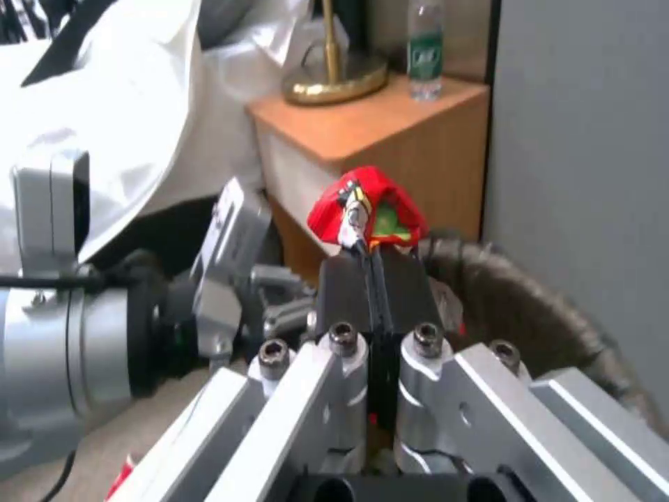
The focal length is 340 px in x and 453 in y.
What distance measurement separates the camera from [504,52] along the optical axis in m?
0.568

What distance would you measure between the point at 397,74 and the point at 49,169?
66.3 centimetres

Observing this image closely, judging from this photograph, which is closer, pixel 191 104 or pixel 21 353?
pixel 21 353

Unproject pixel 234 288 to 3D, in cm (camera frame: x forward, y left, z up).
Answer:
(28.8, 8.6, -2.4)

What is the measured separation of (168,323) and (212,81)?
0.572 meters

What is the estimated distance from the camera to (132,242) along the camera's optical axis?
0.728m

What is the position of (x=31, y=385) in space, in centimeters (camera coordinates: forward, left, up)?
(22.7, 20.5, -6.8)

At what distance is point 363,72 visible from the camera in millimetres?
683

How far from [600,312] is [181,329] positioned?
24.93 inches

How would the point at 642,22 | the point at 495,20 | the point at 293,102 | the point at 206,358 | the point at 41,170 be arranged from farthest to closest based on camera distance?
the point at 293,102
the point at 495,20
the point at 642,22
the point at 206,358
the point at 41,170

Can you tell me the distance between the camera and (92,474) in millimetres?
703

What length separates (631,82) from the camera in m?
0.432

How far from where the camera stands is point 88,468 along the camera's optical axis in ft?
2.332

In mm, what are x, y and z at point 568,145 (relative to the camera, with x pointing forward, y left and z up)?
(520, -363, 123)

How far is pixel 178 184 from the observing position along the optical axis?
2.420 ft

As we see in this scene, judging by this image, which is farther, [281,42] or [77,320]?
[281,42]

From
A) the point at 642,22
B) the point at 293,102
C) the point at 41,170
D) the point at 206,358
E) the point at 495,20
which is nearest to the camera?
the point at 41,170

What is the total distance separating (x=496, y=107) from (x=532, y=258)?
0.223m

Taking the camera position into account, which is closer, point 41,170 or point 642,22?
point 41,170

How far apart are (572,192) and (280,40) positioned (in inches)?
23.96

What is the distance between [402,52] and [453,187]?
300 millimetres

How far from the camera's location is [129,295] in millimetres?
259

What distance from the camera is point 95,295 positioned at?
253mm
